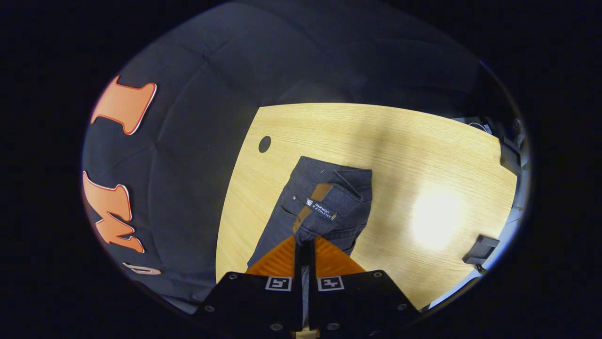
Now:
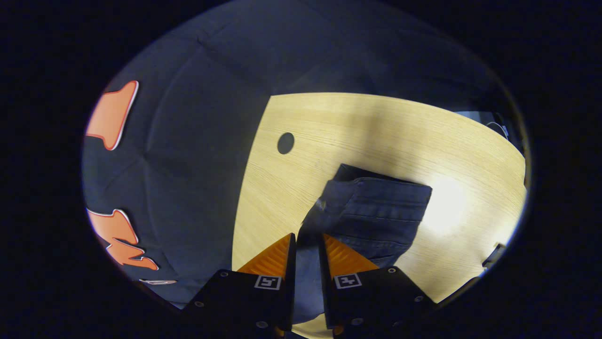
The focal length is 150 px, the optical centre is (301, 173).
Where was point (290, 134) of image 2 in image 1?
[269, 137]
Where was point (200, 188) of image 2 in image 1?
[194, 178]
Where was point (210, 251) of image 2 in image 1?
[197, 240]
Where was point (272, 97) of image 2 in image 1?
[260, 108]
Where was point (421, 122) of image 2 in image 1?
[367, 119]
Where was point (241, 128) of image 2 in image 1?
[233, 132]
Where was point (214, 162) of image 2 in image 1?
[209, 157]
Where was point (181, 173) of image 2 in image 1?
[181, 163]
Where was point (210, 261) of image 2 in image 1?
[195, 251]
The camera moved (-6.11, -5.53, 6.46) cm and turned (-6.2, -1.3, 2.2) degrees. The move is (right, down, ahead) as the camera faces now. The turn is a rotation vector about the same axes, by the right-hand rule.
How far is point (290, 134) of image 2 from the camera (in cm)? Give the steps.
Match in image 1: (269, 137)
Lens distortion: too large to triangulate
Depth by eye ≈ 32.2 cm
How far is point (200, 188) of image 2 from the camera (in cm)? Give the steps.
Match in image 1: (194, 178)
Lens distortion: too large to triangulate
Depth by eye ≈ 33.0 cm
